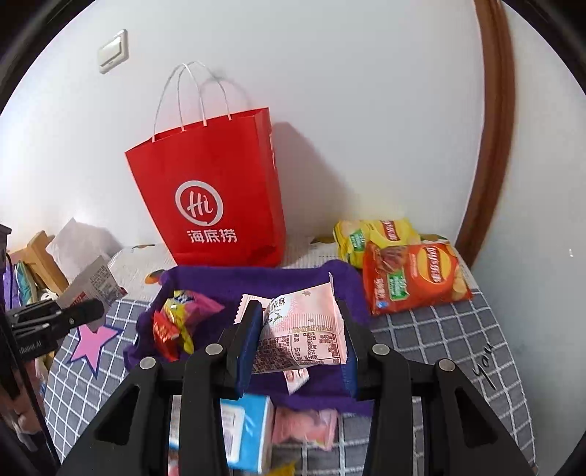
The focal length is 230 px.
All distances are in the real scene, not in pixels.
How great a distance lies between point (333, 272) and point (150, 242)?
491mm

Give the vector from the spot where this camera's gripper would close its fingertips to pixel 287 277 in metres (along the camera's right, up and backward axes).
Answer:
(-0.017, -0.010, -0.236)

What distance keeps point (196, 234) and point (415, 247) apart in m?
0.37

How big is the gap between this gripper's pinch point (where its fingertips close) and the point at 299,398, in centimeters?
15.0

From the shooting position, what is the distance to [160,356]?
275mm

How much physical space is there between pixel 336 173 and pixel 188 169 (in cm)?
27.1

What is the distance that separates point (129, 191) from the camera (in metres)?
0.42

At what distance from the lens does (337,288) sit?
1.113 ft

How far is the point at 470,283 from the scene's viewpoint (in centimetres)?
33.8

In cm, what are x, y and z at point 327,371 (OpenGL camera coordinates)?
(3.9, -15.9, -26.0)

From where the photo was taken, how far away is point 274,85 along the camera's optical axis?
0.31 m

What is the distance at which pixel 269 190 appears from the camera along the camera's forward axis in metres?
0.32

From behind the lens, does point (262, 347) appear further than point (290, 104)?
No

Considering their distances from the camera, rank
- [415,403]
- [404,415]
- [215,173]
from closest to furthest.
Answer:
[404,415] < [415,403] < [215,173]

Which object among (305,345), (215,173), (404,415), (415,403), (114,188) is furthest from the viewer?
(114,188)

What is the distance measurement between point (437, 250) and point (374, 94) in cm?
29.3

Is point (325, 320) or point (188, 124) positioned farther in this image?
point (188, 124)

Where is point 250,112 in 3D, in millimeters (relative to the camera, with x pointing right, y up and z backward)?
(-81, 234, -331)

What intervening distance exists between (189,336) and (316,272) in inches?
8.74

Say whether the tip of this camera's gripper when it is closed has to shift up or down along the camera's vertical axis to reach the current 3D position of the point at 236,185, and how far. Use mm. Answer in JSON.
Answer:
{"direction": "up", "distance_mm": 126}

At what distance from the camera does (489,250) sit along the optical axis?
0.41 meters

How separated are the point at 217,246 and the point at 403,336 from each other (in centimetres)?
33.6

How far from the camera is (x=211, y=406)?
0.166ft

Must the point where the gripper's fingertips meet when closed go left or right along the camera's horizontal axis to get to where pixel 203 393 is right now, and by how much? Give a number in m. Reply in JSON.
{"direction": "left", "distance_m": 0.030}

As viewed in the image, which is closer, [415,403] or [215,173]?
[415,403]

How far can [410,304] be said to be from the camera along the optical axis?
30.4 centimetres

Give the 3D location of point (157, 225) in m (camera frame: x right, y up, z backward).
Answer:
(-0.258, 0.044, -0.357)
